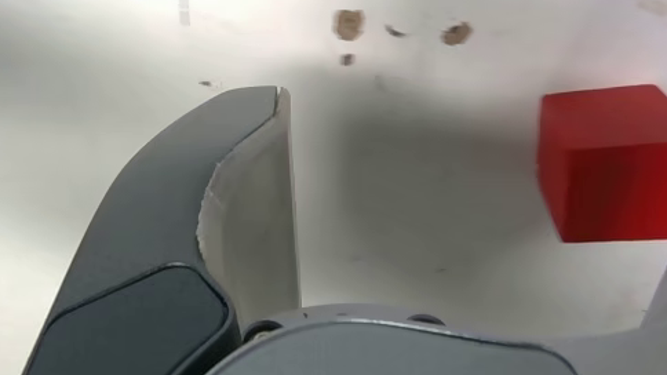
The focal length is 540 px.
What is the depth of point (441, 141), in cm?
22.2
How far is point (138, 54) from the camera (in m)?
0.223
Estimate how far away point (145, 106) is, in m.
0.237
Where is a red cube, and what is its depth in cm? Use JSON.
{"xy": [622, 155], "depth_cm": 16.9}
